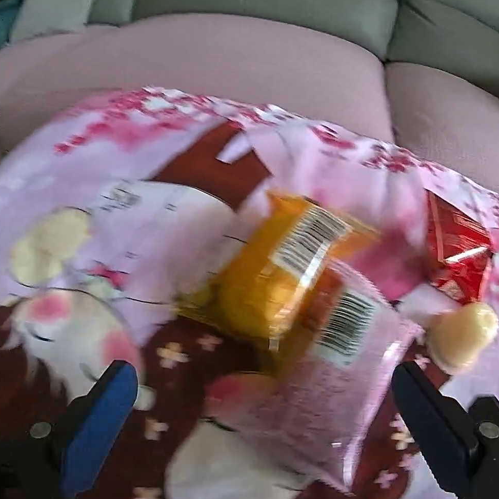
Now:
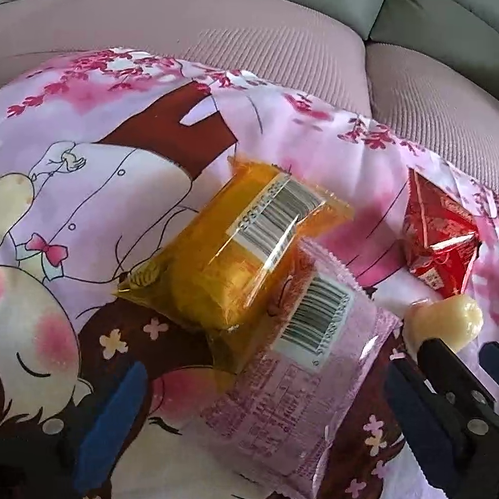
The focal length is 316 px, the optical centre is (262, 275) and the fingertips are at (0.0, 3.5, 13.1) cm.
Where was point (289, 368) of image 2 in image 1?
[324, 368]
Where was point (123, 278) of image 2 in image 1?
[179, 298]
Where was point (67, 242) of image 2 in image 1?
[126, 268]
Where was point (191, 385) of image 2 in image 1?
[240, 388]
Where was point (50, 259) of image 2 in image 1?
[111, 283]
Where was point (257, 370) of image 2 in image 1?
[297, 371]
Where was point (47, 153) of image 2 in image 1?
[99, 189]
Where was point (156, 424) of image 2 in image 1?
[210, 422]
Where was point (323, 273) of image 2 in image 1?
[351, 289]
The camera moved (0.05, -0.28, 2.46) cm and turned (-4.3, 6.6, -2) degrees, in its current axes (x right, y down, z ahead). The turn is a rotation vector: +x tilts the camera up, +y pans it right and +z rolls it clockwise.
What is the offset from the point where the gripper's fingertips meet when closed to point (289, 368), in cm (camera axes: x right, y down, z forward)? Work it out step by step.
In image 1: (324, 368)
Lens distortion: small
Corrected for the turn = (324, 368) rotated by (4.3, -6.6, 2) degrees = (283, 343)
Disparity in y = 343 - 368 = -25 px
Pixels from centre = 343 - 275 = 68 px
Depth = (focal length * move down - pixels from centre * move ahead) / disparity = (316 * (-0.28) - 68 * 2.46) / (-25) = (-88.48 - 167.28) / (-25) = -255.76 / (-25) = 10.2 cm
Right of the camera = (x - centre x) * depth / focal length = (289 - 262) * 10.2 / 316 = 0.9 cm
Down from the camera = (y - centre y) * depth / focal length = (368 - 275) * 10.2 / 316 = 3.0 cm
From the fingertips = (right, down, depth) - fingertips = (0.9, 3.0, 10.2) - (0.0, 3.5, 13.1) = (0.9, -0.5, -2.9) cm
Would closing now pinch that exact spot? maybe
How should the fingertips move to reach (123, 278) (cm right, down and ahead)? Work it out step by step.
In image 1: (179, 298)
Lens distortion: too large to triangulate
Depth by eye ≈ 13.8 cm
Right of the camera ≈ -6.5 cm
Down from the camera ≈ 0.1 cm
From the fingertips = (right, down, depth) - fingertips = (-6.5, 0.1, 13.8) - (0.0, 3.5, 13.1) = (-6.5, -3.4, 0.7) cm
Would closing now pinch that exact spot? no
